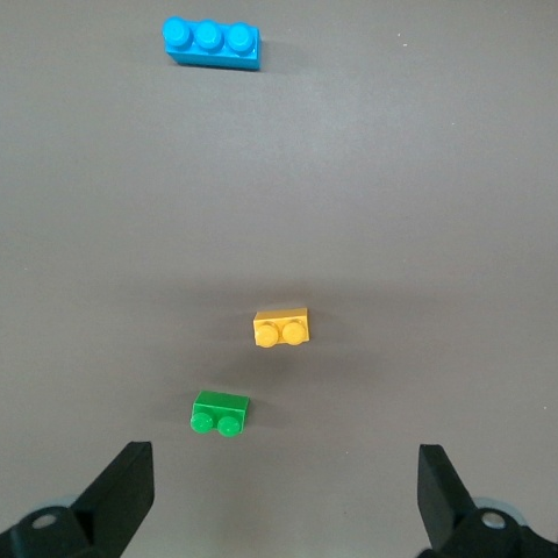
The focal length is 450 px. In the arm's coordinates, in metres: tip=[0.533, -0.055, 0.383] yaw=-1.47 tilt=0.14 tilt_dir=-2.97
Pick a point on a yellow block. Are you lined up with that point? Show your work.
Yellow block: at (274, 326)
Spot straight below the gripper: (304, 263)
Error right in the picture ≈ -0.034 m
Error up in the picture ≈ -0.062 m
Picture right, in the arm's axes = (cos(yaw), sin(yaw)) = (cos(-1.47), sin(-1.47)) = (0.101, -0.995)
Picture up, in the arm's axes = (-sin(yaw), cos(yaw)) = (0.995, 0.101)
Move = error right · picture right + error up · picture up = -0.034 · (0.101, -0.995) + (-0.062) · (0.995, 0.101) = (-0.065, 0.028) m
New position = tip + move = (0.533, -0.055) + (-0.065, 0.028) = (0.468, -0.027) m
Length of the move = √((-0.065)² + 0.028²) = 0.071 m
Lined up (within 0.02 m)? 0.071 ≥ 0.02, so no
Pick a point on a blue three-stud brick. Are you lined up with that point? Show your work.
Blue three-stud brick: at (198, 43)
Spot straight below the gripper: (304, 263)
Error right in the picture ≈ -0.101 m
Error up in the picture ≈ 0.236 m
Picture right, in the arm's axes = (cos(yaw), sin(yaw)) = (cos(-1.47), sin(-1.47)) = (0.101, -0.995)
Picture up, in the arm's axes = (-sin(yaw), cos(yaw)) = (0.995, 0.101)
Move = error right · picture right + error up · picture up = -0.101 · (0.101, -0.995) + 0.236 · (0.995, 0.101) = (0.225, 0.124) m
New position = tip + move = (0.533, -0.055) + (0.225, 0.124) = (0.758, 0.069) m
Length of the move = √(0.225² + 0.124²) = 0.257 m
Lined up (within 0.02 m)? 0.257 ≥ 0.02, so no
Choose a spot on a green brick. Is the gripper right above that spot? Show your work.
Green brick: at (221, 412)
Spot straight below the gripper: (304, 263)
Error right in the picture ≈ -0.102 m
Error up in the picture ≈ -0.167 m
Picture right, in the arm's axes = (cos(yaw), sin(yaw)) = (cos(-1.47), sin(-1.47)) = (0.101, -0.995)
Picture up, in the arm's axes = (-sin(yaw), cos(yaw)) = (0.995, 0.101)
Move = error right · picture right + error up · picture up = -0.102 · (0.101, -0.995) + (-0.167) · (0.995, 0.101) = (-0.176, 0.085) m
New position = tip + move = (0.533, -0.055) + (-0.176, 0.085) = (0.357, 0.030) m
Length of the move = √((-0.176)² + 0.085²) = 0.195 m
Lined up (within 0.02 m)? 0.195 ≥ 0.02, so no
